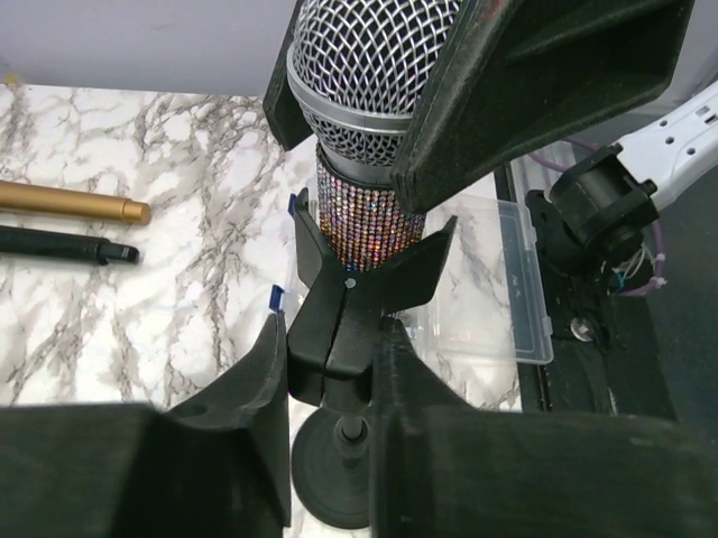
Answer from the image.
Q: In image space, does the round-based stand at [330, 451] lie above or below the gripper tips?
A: below
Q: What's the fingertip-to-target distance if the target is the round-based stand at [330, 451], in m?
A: 0.105
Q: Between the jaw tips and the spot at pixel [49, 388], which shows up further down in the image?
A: the spot at pixel [49, 388]
